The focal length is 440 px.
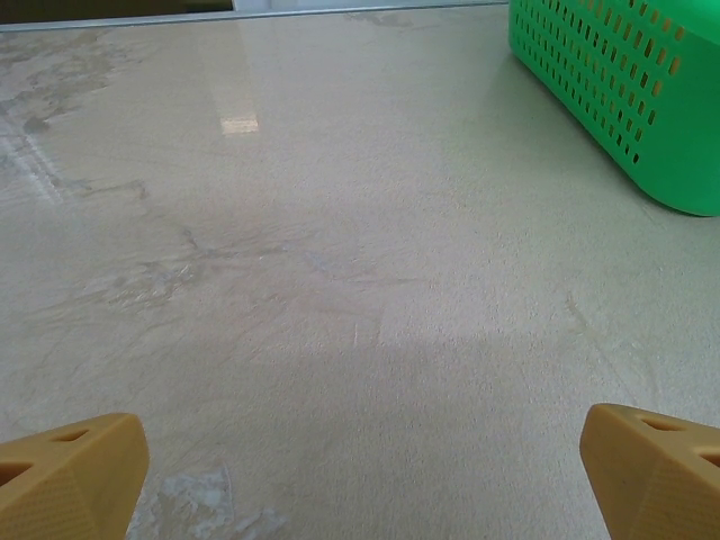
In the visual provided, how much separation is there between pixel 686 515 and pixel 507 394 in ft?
0.311

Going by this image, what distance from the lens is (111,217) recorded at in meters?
0.219

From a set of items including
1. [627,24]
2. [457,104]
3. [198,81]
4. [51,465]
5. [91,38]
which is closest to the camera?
[51,465]

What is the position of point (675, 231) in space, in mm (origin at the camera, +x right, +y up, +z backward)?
(153, 17, -207)

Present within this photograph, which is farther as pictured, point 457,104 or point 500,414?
point 457,104

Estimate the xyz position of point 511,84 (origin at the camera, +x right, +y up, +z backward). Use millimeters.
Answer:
(102, 120, -286)

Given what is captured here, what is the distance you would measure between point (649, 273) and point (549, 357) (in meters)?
0.067

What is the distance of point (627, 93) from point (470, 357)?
148mm

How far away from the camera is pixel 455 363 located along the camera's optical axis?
0.551ft

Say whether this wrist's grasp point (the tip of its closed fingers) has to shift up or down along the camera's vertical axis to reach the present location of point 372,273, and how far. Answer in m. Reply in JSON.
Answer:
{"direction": "up", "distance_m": 0.031}

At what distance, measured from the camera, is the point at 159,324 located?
0.181 metres

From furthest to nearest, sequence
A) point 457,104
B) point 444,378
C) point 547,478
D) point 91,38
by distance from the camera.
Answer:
point 91,38 > point 457,104 > point 444,378 > point 547,478

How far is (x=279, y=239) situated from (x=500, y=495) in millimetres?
138

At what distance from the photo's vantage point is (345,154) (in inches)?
9.66

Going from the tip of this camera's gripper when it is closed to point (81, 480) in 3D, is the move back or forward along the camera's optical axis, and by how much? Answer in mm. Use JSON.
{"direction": "back", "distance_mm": 19}

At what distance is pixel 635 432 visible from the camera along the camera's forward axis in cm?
7.7

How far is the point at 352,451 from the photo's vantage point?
14.9 cm

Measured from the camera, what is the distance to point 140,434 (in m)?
0.093

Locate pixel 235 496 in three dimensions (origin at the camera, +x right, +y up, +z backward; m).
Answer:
(-0.039, -0.075, -0.141)

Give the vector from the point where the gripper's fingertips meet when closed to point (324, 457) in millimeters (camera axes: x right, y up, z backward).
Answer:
(-11, -30, -54)

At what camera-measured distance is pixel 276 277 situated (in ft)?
0.638

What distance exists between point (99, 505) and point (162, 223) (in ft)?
0.520

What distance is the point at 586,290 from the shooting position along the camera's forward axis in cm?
18.7

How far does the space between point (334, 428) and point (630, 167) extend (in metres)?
0.193

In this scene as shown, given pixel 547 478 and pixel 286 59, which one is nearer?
pixel 547 478

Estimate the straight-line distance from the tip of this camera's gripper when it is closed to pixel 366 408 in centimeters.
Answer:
6.7

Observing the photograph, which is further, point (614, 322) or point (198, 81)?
point (198, 81)
